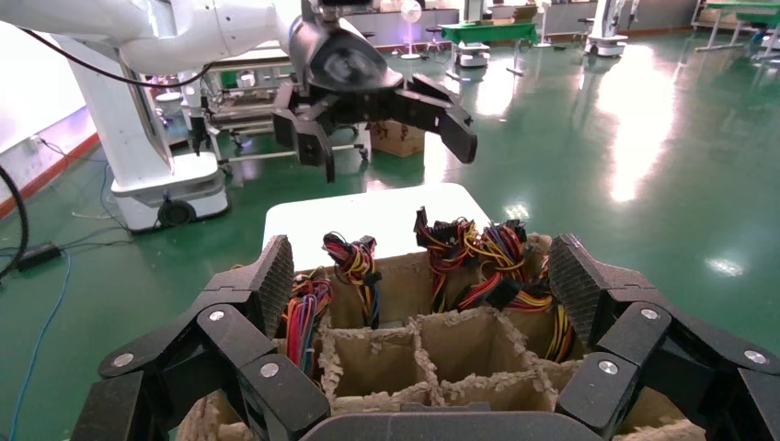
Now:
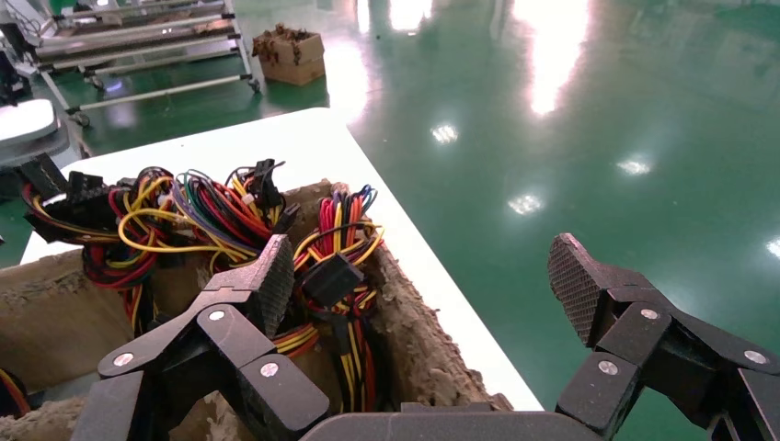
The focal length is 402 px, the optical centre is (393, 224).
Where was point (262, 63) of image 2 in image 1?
[372, 136]
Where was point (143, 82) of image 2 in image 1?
[269, 142]
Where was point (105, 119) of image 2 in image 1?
[241, 170]
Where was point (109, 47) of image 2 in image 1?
[260, 116]
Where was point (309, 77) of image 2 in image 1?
[410, 151]
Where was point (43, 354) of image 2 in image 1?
[382, 304]
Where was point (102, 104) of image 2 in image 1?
[243, 158]
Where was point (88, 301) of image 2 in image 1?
[413, 280]
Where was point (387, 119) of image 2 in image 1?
[478, 194]
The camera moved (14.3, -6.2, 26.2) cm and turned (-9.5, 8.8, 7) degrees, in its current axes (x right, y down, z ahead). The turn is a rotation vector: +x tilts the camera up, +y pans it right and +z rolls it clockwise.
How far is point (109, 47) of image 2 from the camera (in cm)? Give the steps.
Same point in image 1: (260, 116)
Lens distortion: small
With the camera's turn undone = (260, 116) rotated by (9.5, -8.8, -7) degrees = (158, 54)
Shift in x = 158 − 109 = 49 px
Pixels from centre = 158 − 393 = -235 px
Depth = (focal length × move right − pixels from centre × move ahead) ÷ shift = (402 × 14.3 − (-235) × 26.2) ÷ 49 = (5748.6 − (-6157)) ÷ 49 = 11905.6 ÷ 49 = 243.0 cm
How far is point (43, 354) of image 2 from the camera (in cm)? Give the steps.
Same point in image 1: (382, 304)
Lens distortion: small
With the camera's turn undone = (382, 304) rotated by (9.5, -8.8, -7) degrees = (326, 242)
Shift in x = 326 − 43 = 283 px
Pixels from centre = 326 − 393 = -67 px
Depth = (focal length × move right − pixels from centre × move ahead) ÷ shift = (402 × 14.3 − (-67) × 26.2) ÷ 283 = (5748.6 − (-1755.4)) ÷ 283 = 7504 ÷ 283 = 26.5 cm
